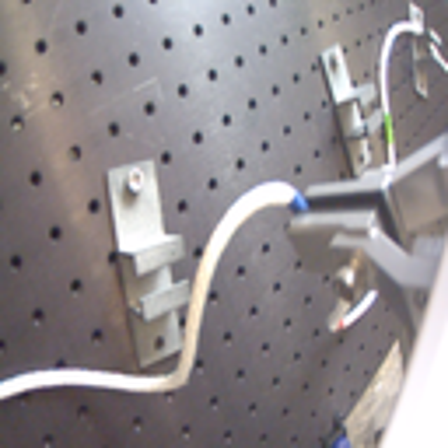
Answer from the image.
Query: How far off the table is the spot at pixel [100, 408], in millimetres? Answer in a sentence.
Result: It's 0 millimeters up.
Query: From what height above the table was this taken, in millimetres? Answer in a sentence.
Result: It's 198 millimeters up.
